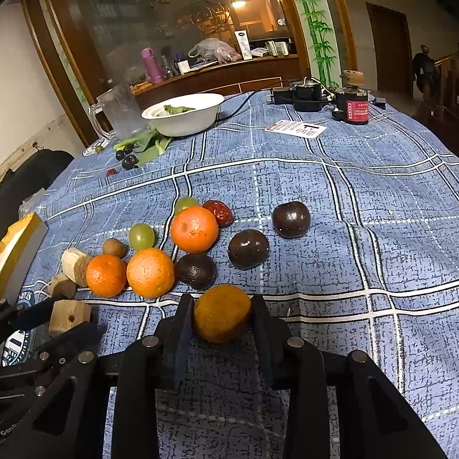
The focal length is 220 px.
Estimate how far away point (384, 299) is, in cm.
10.1
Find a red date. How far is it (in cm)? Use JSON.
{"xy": [222, 213], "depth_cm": 17.1}
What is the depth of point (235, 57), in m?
0.72
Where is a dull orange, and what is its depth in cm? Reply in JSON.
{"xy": [222, 313], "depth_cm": 10.2}
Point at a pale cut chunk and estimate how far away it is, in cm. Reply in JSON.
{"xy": [69, 317], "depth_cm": 12.5}
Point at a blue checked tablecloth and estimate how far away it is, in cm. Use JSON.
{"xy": [382, 226], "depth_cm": 13.8}
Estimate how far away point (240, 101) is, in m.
0.42
